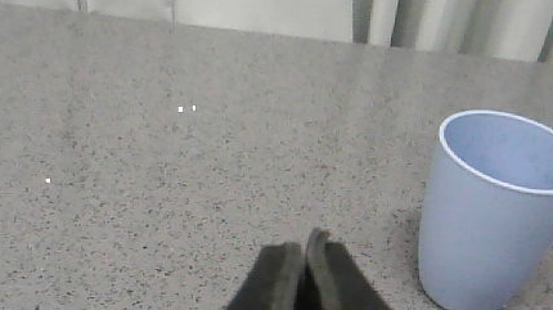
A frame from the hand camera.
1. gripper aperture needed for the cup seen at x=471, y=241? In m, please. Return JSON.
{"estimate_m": 0.070}
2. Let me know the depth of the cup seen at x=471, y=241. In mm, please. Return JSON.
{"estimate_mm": 332}
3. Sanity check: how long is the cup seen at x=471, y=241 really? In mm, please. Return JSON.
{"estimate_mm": 119}
